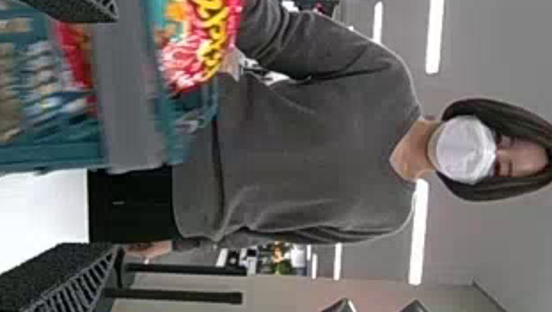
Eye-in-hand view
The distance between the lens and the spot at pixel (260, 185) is 0.80 meters.
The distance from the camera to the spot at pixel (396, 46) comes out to 5.28 meters.
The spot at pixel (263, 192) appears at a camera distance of 0.80 meters.
